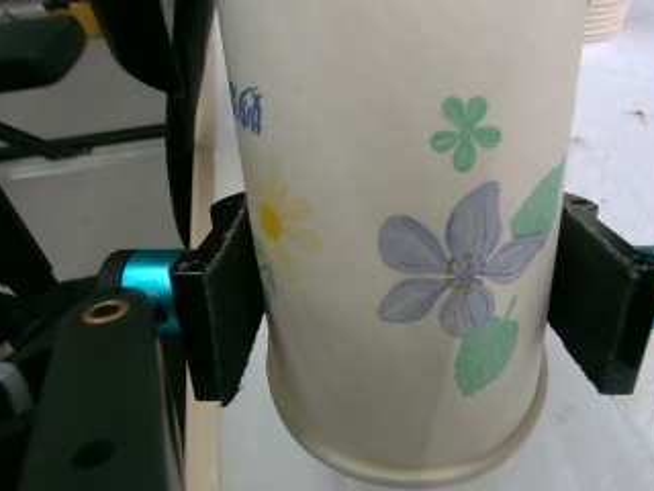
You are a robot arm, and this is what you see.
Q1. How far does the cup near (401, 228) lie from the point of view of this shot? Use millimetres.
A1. ~68 millimetres

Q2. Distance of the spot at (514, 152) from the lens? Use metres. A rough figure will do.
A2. ~0.06 metres

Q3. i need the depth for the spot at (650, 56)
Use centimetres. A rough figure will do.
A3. ~30 centimetres

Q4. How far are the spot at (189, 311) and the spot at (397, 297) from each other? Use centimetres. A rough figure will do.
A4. ~4 centimetres

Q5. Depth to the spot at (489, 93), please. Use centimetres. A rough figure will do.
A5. ~6 centimetres

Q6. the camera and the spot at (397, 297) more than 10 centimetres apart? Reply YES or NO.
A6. NO

